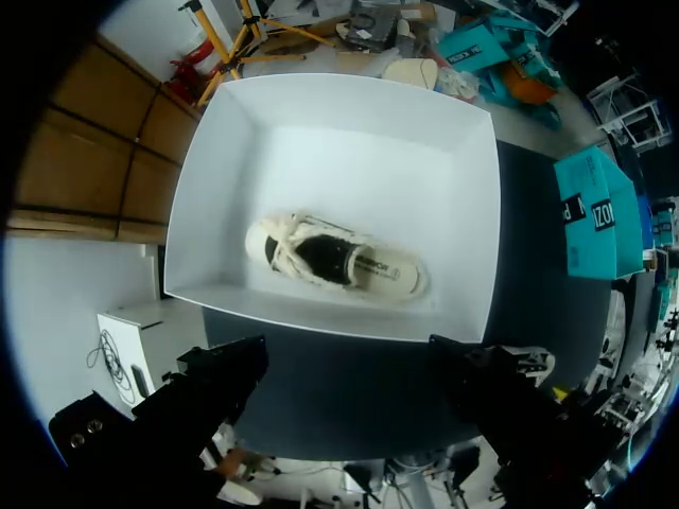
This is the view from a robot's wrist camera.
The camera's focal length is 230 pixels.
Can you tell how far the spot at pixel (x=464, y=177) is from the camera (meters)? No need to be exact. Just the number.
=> 0.29
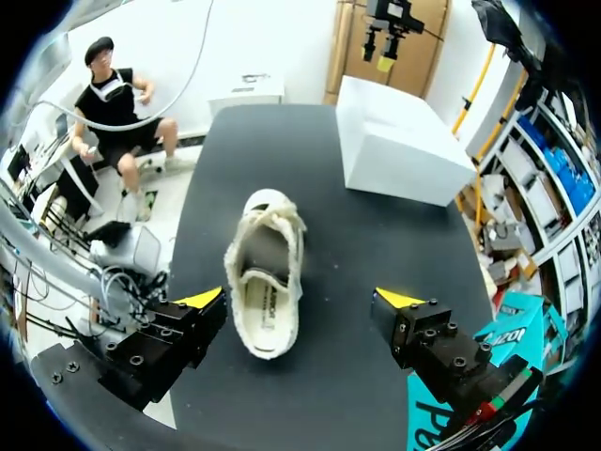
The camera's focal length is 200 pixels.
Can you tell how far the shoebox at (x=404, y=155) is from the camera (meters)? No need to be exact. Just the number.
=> 0.32
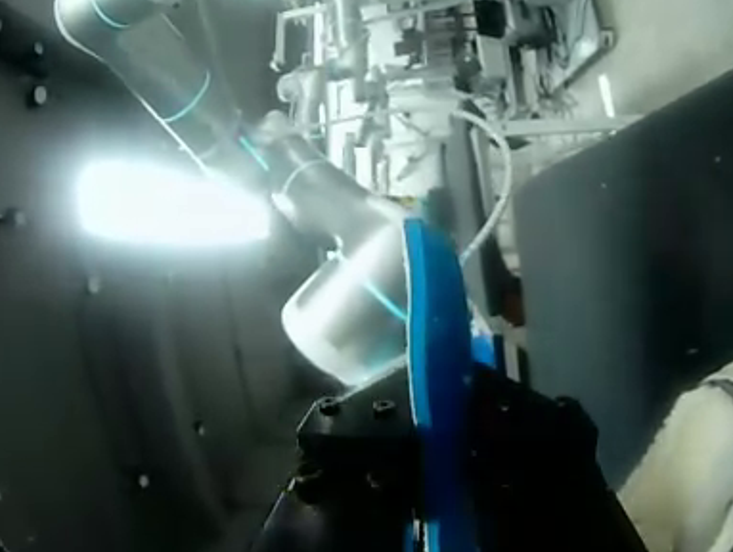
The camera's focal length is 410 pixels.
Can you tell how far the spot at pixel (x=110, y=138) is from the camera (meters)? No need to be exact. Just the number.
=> 2.60
